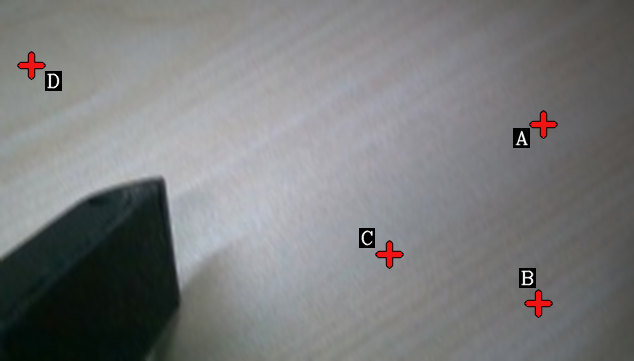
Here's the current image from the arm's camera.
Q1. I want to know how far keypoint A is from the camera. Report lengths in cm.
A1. 10.9 centimeters.

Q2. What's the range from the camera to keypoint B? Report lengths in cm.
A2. 9.5 centimeters.

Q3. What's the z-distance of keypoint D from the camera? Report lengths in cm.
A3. 13.2 centimeters.

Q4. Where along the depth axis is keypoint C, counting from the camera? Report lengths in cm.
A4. 10.2 centimeters.

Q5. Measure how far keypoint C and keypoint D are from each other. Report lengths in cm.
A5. 9.1 centimeters.

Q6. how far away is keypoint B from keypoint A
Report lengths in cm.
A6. 3.7 centimeters.

